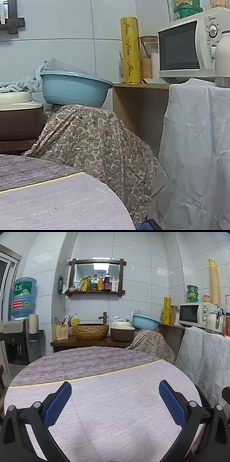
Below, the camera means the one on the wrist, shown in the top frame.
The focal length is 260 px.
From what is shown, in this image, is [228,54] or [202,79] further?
[202,79]

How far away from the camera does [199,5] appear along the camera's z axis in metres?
1.108

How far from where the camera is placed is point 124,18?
136.6 cm

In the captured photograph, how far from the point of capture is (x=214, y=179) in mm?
693

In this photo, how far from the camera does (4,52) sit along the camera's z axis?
134.2cm

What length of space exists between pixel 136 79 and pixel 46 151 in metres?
0.639

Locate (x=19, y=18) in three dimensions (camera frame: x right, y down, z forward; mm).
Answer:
(-486, -537, 1310)

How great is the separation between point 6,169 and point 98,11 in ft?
3.923

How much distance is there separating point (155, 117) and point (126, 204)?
0.526m

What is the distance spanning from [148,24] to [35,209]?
1300 mm

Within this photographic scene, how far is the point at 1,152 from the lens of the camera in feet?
3.135

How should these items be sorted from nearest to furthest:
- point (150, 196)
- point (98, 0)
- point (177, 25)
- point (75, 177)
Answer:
1. point (75, 177)
2. point (177, 25)
3. point (150, 196)
4. point (98, 0)

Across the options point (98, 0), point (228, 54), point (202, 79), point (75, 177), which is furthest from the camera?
point (98, 0)

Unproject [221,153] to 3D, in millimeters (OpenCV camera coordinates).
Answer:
(300, 93, 682)

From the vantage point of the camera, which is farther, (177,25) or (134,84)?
(134,84)

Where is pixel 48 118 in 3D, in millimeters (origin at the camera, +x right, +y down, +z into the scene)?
(-275, 15, 1073)

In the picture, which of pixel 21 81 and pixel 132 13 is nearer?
pixel 21 81

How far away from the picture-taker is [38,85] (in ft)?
3.681

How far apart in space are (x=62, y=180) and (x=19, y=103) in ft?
1.642

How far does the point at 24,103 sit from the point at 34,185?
511 millimetres

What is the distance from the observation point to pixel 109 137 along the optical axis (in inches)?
43.07

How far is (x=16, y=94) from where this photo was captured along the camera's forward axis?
96.1cm

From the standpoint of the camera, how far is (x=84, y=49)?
150.1 cm
